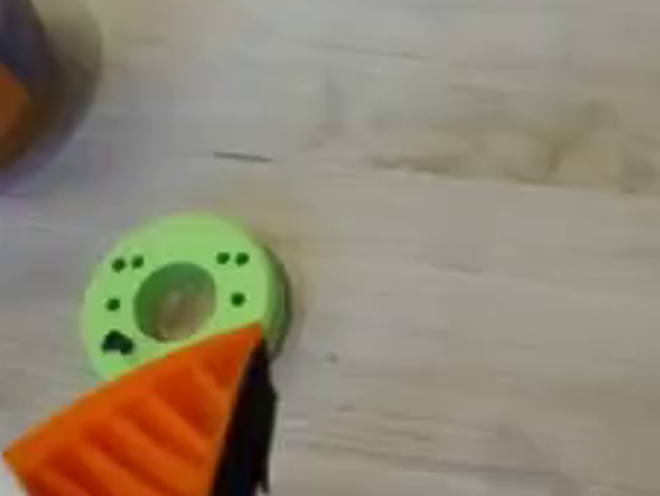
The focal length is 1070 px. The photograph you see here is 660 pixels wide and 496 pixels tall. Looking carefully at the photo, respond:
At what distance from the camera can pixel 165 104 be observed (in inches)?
21.89

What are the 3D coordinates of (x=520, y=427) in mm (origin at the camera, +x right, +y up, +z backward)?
(79, -75, -439)

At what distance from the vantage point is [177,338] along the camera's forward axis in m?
0.499

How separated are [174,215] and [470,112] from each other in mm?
144

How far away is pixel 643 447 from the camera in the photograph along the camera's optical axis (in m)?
0.421

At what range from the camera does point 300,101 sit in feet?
1.756

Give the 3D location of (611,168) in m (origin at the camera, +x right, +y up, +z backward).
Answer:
(0.127, 0.036, -0.474)

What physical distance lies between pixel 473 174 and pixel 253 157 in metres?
0.108

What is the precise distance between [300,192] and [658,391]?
0.628 feet

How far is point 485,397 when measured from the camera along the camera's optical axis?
44.9 cm

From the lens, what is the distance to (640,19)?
1.643 ft

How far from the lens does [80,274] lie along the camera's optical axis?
1.738 ft

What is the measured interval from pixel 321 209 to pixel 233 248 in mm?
46

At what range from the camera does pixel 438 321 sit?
469 mm

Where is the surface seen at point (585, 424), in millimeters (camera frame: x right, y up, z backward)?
(105, -73, -432)

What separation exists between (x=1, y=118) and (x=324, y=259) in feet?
0.546

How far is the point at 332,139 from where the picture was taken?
521 millimetres

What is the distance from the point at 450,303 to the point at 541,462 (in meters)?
0.082
